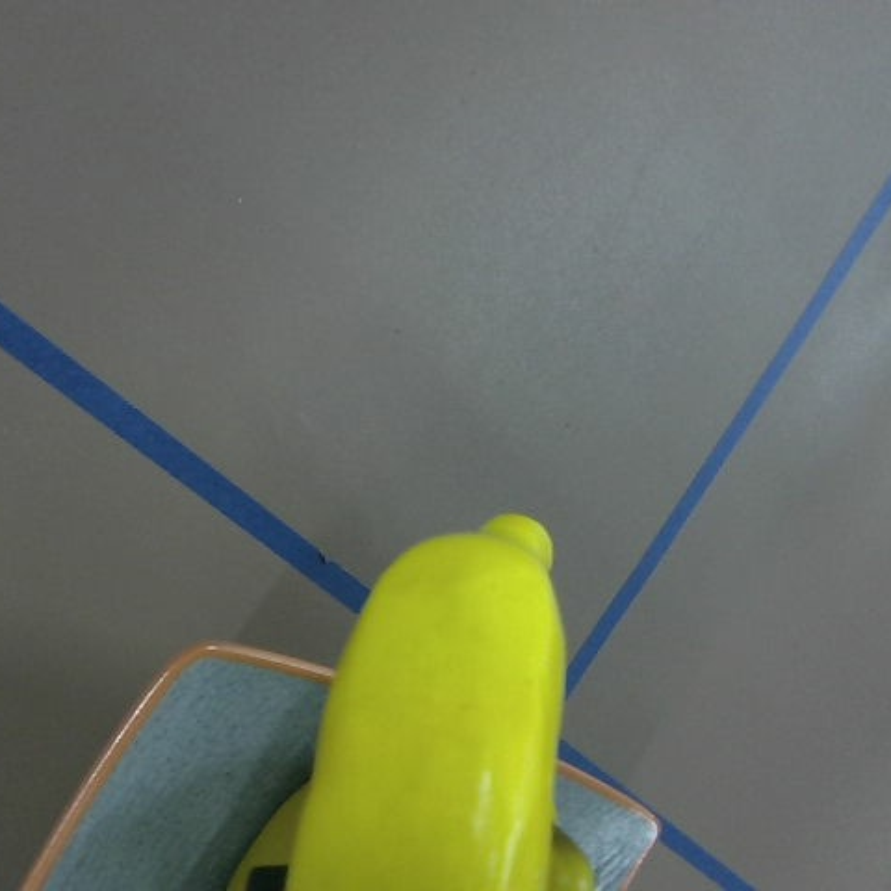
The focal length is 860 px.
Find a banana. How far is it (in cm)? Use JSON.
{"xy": [431, 787], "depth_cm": 11.5}
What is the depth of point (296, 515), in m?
0.298
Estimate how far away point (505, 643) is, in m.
0.130
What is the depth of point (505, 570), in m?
0.142
